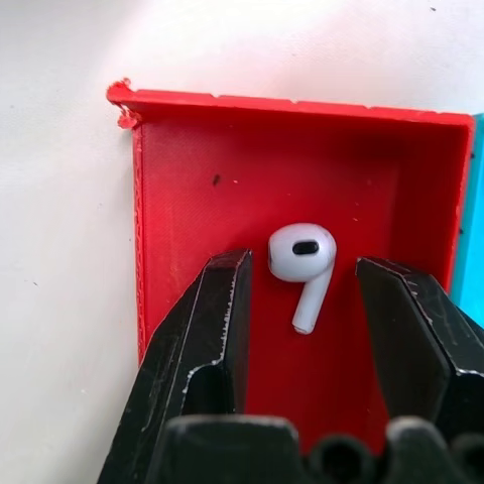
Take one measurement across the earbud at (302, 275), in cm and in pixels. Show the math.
Physical size: about 3.0 cm
Edges: (302, 223), (302, 334)
Size in the image = 334 - 223 = 111 px
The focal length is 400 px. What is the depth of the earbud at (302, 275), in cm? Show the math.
Depth = focal length * physical size / size in the image = 400 * 3.0 / 111 = 10.8 cm
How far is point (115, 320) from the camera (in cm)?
11.2
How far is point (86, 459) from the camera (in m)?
0.120
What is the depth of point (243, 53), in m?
0.105
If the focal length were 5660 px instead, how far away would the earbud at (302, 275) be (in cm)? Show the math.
Depth = focal length * physical size / size in the image = 5660 * 3.0 / 111 = 153.0 cm
